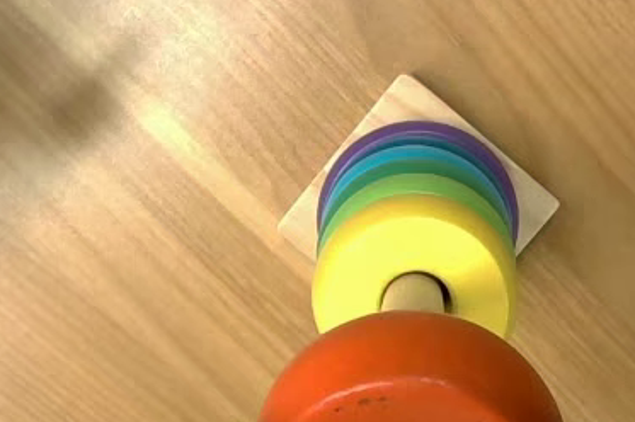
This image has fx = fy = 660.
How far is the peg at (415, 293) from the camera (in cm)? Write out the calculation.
Real size ≈ 1.4 cm
Endpoints: (384, 292), (445, 294)
Size in the image = √((445 − 384)² + (294 − 292)²) = 61 px
Distance from the camera = focal length × real size ÷ size in the image = 660 × 1.4 ÷ 61 = 15.1 cm
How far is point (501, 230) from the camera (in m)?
0.169
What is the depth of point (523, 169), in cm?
26.7
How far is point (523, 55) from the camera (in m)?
0.275
